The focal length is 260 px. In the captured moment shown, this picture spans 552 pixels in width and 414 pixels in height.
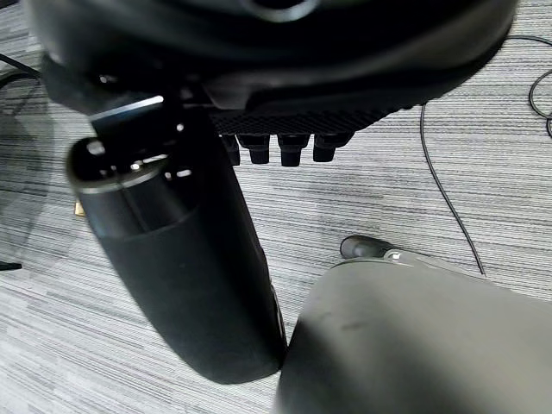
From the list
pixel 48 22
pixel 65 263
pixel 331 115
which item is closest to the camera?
pixel 48 22

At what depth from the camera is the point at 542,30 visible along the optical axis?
513 millimetres

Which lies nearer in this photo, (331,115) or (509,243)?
(331,115)

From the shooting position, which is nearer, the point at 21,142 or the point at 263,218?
the point at 263,218

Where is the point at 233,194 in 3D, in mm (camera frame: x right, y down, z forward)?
(-10, -5, 65)

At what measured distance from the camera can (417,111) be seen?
0.59 meters

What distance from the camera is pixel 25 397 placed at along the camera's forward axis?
951 mm

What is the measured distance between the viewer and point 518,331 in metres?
0.09

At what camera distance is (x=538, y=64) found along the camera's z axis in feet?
1.68

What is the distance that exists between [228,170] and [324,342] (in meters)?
0.07

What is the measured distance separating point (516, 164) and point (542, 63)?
0.21m

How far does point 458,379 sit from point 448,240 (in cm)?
58.8

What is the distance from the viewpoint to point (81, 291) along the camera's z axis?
877mm

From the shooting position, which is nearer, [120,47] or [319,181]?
[120,47]

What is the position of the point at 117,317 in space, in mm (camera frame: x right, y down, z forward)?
(-494, 323, 816)

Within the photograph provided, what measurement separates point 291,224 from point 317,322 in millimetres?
560

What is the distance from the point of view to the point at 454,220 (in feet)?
1.84

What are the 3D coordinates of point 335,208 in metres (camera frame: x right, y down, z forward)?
(0.148, -0.016, 0.630)

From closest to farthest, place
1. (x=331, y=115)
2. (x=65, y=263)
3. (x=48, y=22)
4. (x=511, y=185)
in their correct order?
1. (x=48, y=22)
2. (x=331, y=115)
3. (x=511, y=185)
4. (x=65, y=263)

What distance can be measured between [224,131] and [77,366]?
1.14 meters

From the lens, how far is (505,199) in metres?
0.53

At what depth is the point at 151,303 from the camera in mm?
63
